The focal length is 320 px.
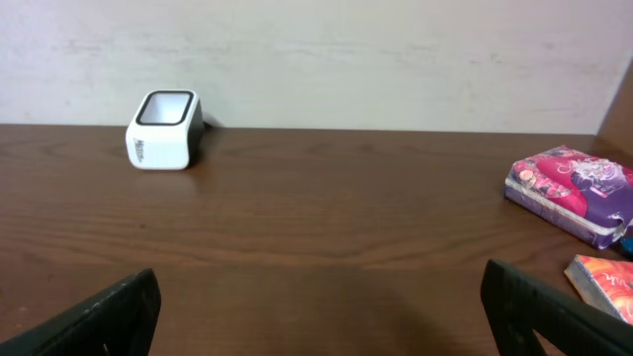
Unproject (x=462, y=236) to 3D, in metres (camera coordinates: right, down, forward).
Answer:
(0.168, 0.068, 0.360)

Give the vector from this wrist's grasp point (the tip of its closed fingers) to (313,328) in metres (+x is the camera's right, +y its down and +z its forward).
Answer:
(0.000, 0.090, 0.167)

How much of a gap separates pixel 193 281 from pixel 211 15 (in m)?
0.40

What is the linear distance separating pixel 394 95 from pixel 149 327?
0.55m

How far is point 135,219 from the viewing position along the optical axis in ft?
1.23

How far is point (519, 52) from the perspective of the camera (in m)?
0.53

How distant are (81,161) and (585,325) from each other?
1.951 feet

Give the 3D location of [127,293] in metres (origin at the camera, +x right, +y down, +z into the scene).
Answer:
(-0.046, 0.029, 0.079)

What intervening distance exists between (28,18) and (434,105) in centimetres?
68.4

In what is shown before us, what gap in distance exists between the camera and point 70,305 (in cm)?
27.5

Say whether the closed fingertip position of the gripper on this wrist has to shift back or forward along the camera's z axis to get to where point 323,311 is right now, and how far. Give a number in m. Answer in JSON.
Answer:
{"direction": "forward", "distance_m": 0.180}

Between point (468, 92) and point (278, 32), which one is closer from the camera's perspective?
point (278, 32)

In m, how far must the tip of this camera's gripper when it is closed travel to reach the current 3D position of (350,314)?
0.20

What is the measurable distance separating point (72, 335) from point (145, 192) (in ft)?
1.32

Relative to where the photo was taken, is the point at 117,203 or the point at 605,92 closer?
the point at 117,203

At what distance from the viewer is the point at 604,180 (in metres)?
0.35

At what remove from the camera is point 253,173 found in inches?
18.41

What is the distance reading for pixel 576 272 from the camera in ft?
0.98

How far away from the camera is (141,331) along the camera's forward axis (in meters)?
0.09

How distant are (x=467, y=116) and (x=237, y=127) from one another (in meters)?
0.43

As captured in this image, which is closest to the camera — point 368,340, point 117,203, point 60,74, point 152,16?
point 368,340

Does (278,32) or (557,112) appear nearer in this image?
(278,32)

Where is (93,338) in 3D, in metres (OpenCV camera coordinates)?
(-0.046, 0.034, 0.067)

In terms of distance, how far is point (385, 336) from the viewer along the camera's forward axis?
257 mm

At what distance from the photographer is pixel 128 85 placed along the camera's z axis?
1.817 ft

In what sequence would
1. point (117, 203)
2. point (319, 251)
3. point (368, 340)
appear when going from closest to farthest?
point (368, 340) → point (319, 251) → point (117, 203)

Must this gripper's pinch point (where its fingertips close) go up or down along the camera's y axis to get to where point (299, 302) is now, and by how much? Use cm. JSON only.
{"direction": "down", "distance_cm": 7.6}
